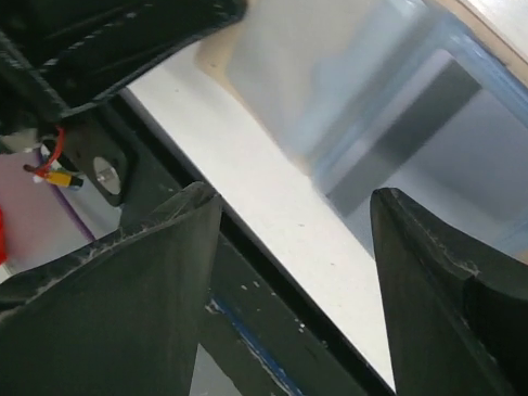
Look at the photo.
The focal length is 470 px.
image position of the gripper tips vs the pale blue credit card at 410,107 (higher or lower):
lower
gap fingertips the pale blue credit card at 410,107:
5.2 centimetres
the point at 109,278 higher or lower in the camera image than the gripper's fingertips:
lower
